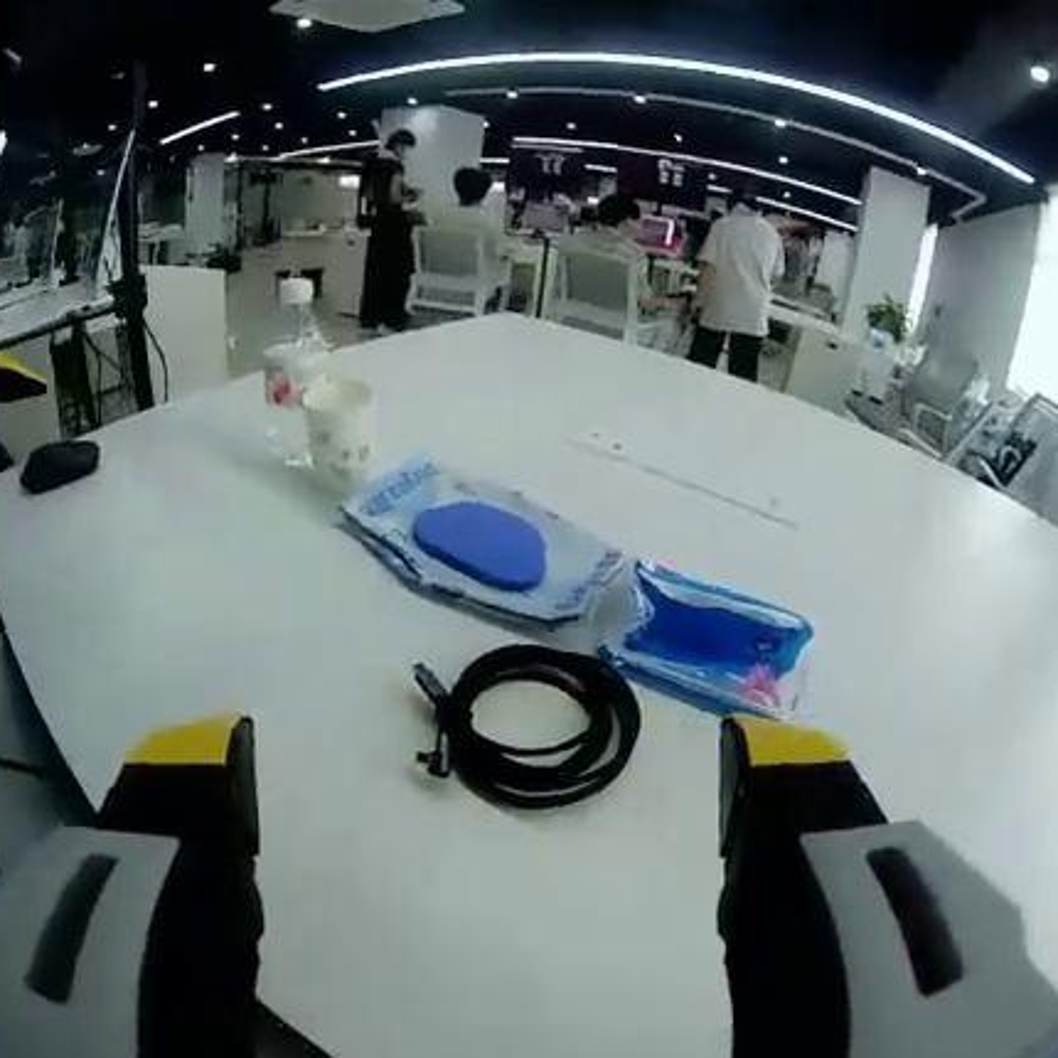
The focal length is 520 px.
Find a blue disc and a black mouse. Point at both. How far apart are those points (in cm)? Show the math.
Blue disc: pixel (493, 547), depth: about 38.4 cm
Black mouse: pixel (55, 463), depth: about 39.4 cm
Difference across the image: about 45.4 cm
Depth difference = 39.4 - 38.4 = 1.0 cm
Straight-line distance = sqrt(difference across the image^2 + depth difference^2) = sqrt(45.4^2 + 1.0^2) = 45.4 cm
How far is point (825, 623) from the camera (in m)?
0.354
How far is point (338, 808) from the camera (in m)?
0.210
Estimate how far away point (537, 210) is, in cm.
329.4
